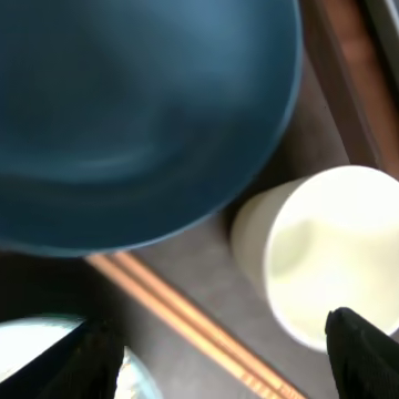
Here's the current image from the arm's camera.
The distance from the fingertips to the pale green-white cup at pixel (342, 250) is twelve centimetres.
